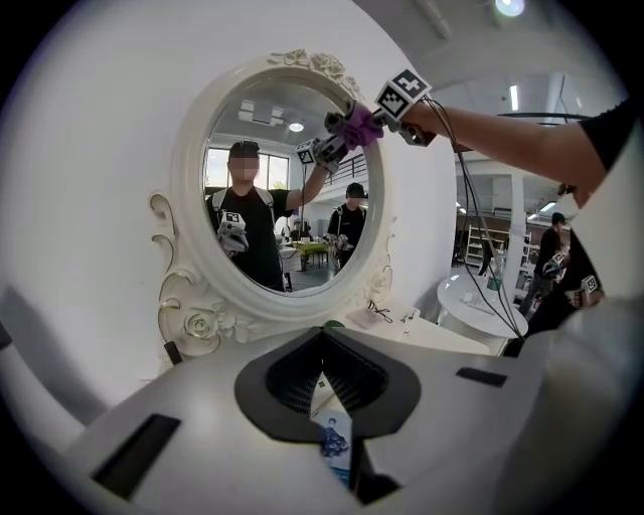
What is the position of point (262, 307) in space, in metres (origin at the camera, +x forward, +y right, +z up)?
(0.279, -0.115, -0.100)

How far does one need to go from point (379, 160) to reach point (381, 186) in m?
0.082

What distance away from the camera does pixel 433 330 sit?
0.486 metres

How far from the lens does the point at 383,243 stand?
0.463m

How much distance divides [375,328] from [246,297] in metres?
0.348

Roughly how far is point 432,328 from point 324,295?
1.609ft

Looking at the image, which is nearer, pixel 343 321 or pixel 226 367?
pixel 226 367

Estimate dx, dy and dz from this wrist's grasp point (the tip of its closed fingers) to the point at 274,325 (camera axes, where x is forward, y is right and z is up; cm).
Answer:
(20.2, -11.1, -10.1)

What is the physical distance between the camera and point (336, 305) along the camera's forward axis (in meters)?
0.391

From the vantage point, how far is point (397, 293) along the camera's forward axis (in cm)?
60.6

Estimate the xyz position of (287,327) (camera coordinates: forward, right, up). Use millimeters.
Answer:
(331, -78, -167)

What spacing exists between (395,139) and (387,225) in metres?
0.320

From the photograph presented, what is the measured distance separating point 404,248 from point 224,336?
2.095 feet

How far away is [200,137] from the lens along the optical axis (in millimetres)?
168

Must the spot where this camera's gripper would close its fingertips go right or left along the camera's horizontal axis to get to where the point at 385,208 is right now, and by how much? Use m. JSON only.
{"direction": "right", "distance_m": 0.193}

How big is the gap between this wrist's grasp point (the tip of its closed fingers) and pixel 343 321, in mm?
340

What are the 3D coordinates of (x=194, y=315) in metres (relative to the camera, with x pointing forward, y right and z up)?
(0.211, -0.220, -0.104)

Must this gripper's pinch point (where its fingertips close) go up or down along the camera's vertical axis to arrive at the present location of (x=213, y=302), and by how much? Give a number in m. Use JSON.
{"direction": "down", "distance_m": 0.030}

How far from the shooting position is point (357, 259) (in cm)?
45.2

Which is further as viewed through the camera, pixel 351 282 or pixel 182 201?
pixel 351 282

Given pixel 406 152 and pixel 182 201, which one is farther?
pixel 406 152

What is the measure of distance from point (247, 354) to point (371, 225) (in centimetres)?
46.9

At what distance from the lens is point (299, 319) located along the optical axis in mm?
329

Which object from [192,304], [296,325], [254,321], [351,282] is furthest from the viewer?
[351,282]

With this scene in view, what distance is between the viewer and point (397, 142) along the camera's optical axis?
0.431 metres

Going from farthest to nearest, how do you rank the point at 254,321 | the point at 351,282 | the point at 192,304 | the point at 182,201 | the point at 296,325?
the point at 351,282
the point at 296,325
the point at 254,321
the point at 192,304
the point at 182,201

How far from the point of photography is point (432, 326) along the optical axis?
507 mm
